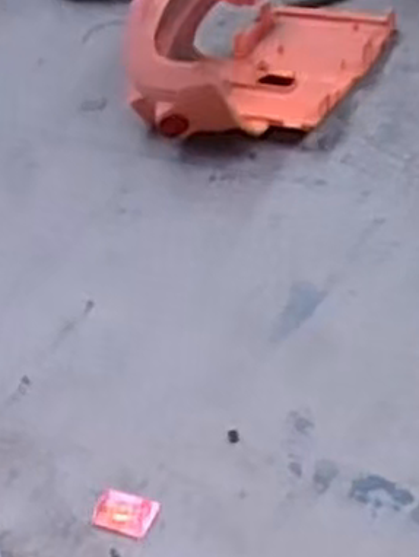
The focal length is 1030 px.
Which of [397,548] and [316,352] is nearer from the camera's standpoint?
[397,548]

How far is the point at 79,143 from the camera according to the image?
176.6 cm

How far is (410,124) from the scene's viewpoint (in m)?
1.708

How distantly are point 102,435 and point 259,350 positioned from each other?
0.230 m

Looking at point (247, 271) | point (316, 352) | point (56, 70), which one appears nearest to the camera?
point (316, 352)

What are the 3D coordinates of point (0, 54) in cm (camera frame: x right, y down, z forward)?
(-40.0, -42.6, 205.8)

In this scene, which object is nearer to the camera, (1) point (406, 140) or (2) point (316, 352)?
(2) point (316, 352)

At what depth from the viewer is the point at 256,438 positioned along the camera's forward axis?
3.885ft

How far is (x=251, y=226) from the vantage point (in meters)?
1.530

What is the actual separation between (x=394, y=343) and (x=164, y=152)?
0.598m

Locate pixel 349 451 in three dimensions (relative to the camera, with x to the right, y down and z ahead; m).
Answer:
(0.161, 0.198, 1.160)

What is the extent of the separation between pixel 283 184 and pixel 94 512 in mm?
671

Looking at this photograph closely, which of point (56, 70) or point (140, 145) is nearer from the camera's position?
point (140, 145)

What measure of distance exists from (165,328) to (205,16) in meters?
0.805

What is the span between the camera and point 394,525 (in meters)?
1.069

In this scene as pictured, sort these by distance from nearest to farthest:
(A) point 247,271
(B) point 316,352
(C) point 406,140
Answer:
(B) point 316,352 < (A) point 247,271 < (C) point 406,140

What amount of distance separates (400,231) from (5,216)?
0.603m

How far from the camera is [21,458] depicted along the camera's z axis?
3.962ft

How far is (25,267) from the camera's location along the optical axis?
1.508 meters

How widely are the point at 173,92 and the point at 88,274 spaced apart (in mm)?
338

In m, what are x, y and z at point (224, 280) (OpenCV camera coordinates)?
(0.021, 0.004, 1.433)

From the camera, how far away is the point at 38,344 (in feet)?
4.471

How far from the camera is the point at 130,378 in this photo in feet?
4.226
